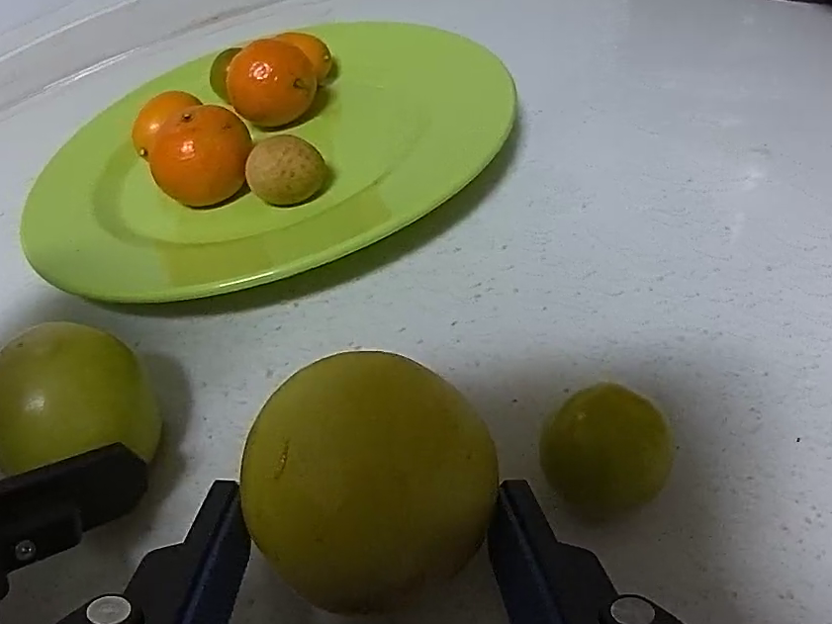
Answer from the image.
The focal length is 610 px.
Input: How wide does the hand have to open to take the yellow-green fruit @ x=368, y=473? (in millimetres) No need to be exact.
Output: 45 mm.
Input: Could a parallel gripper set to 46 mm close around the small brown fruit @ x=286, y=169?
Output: Yes.
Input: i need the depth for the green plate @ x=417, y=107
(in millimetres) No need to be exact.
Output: 248 mm.
